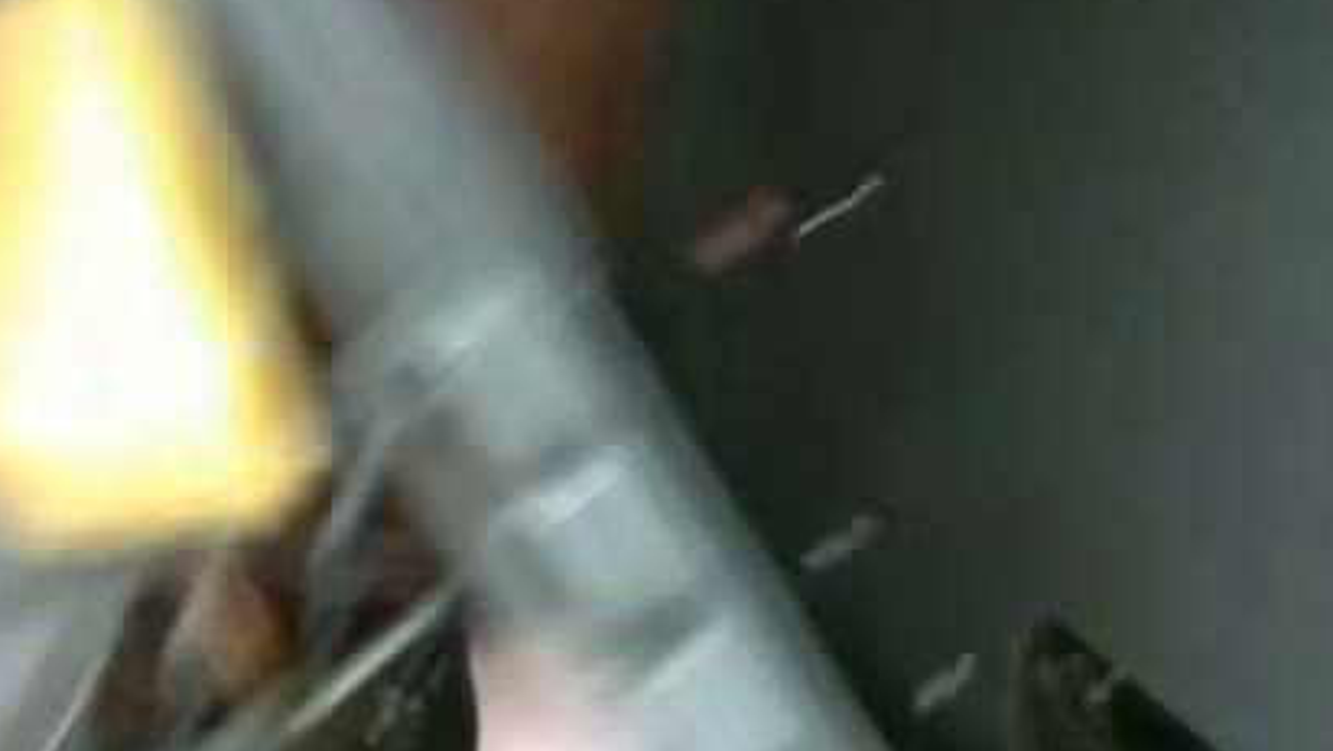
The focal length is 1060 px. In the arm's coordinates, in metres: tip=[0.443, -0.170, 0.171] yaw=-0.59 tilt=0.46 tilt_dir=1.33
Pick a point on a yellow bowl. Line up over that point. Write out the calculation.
Yellow bowl: pixel (66, 235)
Going straight down, the gripper lands at: (864, 423)
Gap right in the picture ≈ -0.119 m
Gap up in the picture ≈ 0.042 m
Picture right, in the arm's axes = (cos(yaw), sin(yaw)) = (cos(-0.59), sin(-0.59)) = (0.831, -0.556)
Picture up, in the arm's axes = (-sin(yaw), cos(yaw)) = (0.556, 0.831)
Move = gap right × picture right + gap up × picture up = -0.119 × (0.831, -0.556) + 0.042 × (0.556, 0.831) = (-0.076, 0.101) m
New position = tip + move = (0.443, -0.170) + (-0.076, 0.101) = (0.367, -0.069) m
Length of the move = √((-0.076)² + 0.101²) = 0.126 m
Lined up before the move (within 0.02 m)? 0.126 ≥ 0.02, so no
